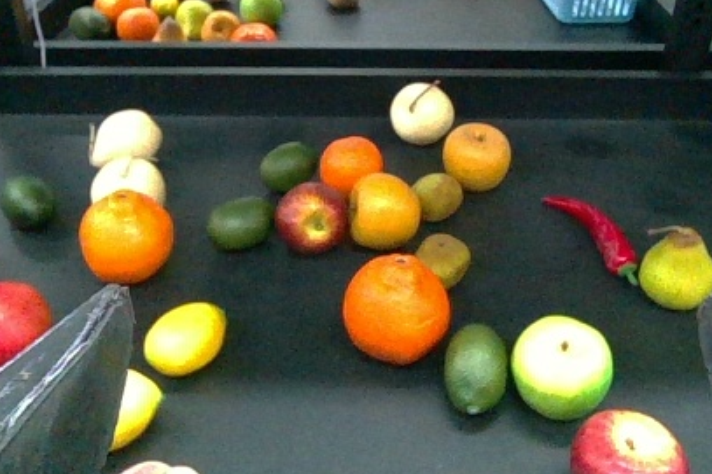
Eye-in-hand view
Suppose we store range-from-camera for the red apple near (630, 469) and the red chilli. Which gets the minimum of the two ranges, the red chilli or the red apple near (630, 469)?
The red apple.
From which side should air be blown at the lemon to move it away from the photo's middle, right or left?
Right.
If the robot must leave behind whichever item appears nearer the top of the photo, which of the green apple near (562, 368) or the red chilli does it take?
The green apple.
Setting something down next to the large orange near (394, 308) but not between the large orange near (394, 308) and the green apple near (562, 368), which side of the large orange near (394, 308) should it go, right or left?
Left.
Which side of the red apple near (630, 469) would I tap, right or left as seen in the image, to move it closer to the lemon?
Right.
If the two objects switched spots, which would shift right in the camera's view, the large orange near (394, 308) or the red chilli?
The large orange.
